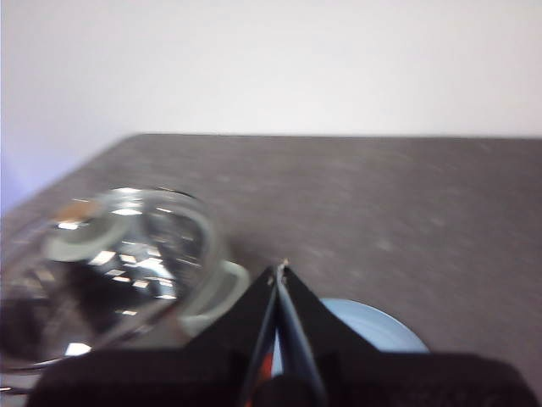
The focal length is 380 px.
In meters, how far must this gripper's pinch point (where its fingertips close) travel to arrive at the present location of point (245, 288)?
0.212

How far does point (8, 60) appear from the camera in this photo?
3.581 feet

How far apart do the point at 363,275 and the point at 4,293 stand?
1.290 ft

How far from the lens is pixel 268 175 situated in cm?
73.6

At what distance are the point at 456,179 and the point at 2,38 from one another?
1203 millimetres

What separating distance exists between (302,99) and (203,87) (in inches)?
9.76

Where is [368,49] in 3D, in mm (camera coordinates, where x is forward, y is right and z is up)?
(708, 168, 282)

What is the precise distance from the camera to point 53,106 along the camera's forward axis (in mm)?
1130

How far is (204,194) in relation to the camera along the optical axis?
0.722 m

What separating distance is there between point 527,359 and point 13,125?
1.484 metres

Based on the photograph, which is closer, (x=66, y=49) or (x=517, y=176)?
(x=517, y=176)

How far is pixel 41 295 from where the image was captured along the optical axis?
16.40 inches

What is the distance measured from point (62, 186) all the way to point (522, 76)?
941mm

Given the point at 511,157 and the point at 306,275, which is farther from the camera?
the point at 511,157

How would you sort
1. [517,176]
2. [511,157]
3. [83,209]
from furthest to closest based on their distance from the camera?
[511,157], [517,176], [83,209]

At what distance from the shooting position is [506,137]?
696 mm

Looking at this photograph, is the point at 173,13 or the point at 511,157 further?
the point at 173,13

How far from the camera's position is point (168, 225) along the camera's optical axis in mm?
469

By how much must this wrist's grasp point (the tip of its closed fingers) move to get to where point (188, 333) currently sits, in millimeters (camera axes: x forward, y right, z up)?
(193, -76, -86)

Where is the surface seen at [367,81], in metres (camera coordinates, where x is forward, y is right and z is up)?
(0.742, 0.175, 0.234)

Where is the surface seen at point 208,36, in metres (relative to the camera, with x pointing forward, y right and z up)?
(0.821, -0.148, 0.356)

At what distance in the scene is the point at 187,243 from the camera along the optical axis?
18.31 inches

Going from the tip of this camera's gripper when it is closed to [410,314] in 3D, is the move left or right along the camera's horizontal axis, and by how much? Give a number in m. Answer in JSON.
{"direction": "right", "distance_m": 0.147}

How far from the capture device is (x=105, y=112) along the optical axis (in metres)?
1.068

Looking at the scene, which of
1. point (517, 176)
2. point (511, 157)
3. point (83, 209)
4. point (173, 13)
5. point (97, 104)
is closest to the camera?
point (83, 209)

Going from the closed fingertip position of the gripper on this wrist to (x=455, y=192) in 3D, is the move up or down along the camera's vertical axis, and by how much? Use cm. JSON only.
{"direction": "up", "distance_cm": 4.2}

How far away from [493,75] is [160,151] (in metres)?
0.720
